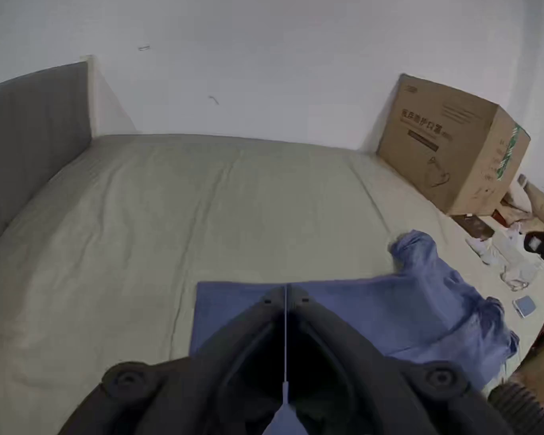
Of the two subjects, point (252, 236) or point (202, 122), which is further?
point (202, 122)

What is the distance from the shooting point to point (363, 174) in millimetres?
895

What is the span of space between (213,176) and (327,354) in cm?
66.5

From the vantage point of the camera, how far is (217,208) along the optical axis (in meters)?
0.557

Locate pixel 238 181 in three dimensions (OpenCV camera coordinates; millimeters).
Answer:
(-101, -107, 674)

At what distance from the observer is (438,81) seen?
95.7cm

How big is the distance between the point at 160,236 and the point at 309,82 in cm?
91.1

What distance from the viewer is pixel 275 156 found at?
2.891 ft

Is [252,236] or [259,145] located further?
[259,145]

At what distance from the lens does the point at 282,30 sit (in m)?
0.737

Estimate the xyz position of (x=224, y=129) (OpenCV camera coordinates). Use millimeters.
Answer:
(-226, -406, 986)

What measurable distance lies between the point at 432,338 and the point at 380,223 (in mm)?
367

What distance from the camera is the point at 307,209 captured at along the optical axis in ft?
2.029

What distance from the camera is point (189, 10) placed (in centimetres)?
61.3

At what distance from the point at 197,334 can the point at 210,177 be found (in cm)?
47.7

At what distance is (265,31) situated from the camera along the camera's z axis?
0.732 m

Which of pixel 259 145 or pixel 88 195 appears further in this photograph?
pixel 259 145

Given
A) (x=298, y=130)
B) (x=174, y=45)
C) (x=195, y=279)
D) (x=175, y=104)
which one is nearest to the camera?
(x=195, y=279)

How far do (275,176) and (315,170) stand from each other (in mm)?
192

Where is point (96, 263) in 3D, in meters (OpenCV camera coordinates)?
(-0.342, 0.098, 0.353)

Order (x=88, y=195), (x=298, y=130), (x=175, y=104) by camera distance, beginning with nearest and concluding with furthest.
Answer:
1. (x=88, y=195)
2. (x=175, y=104)
3. (x=298, y=130)

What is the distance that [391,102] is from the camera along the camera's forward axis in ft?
3.364

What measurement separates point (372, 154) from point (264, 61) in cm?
76.8
